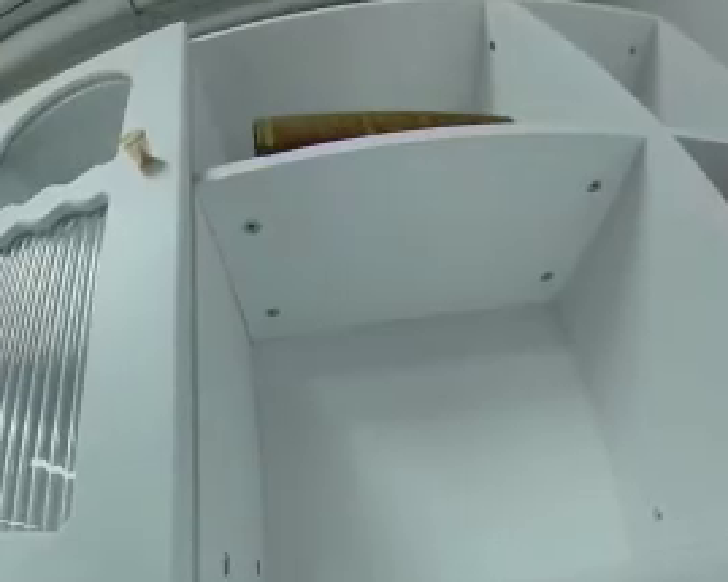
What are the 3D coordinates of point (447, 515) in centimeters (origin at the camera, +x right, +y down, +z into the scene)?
(9.7, 21.4, 39.0)

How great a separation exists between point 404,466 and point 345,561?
116 mm

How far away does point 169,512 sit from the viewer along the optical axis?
14.3 centimetres

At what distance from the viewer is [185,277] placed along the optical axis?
0.232 m

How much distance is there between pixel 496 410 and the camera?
464 mm

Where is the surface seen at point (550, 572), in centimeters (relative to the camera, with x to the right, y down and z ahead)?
(20.9, 25.6, 36.5)

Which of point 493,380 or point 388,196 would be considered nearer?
point 388,196

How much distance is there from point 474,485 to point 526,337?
0.193 meters

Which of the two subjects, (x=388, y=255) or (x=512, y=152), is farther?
(x=388, y=255)

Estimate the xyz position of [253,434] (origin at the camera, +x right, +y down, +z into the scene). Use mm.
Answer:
(-103, 138, 377)

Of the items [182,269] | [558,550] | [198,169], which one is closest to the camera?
[182,269]

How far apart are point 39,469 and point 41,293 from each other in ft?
0.454

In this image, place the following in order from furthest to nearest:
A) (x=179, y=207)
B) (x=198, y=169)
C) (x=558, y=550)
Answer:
(x=558, y=550) → (x=198, y=169) → (x=179, y=207)

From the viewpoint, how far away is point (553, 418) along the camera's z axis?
462 millimetres

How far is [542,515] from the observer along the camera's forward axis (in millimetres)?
398

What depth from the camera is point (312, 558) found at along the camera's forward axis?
351 mm

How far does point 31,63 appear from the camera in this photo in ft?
2.815

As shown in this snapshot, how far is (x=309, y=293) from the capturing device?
449 millimetres

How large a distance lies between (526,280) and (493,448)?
191 millimetres

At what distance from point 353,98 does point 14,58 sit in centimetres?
93.4

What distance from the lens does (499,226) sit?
0.428 metres

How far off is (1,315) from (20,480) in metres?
0.142

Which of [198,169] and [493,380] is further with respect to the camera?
[493,380]
